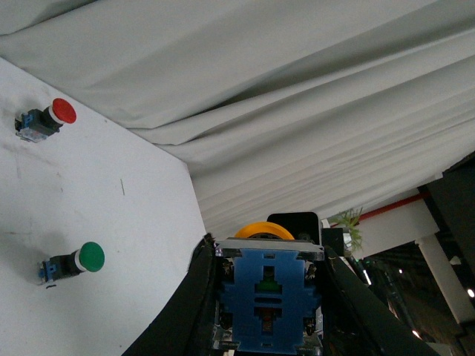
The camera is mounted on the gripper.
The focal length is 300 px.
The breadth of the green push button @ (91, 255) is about 3cm.
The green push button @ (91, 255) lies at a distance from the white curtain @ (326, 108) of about 66cm.
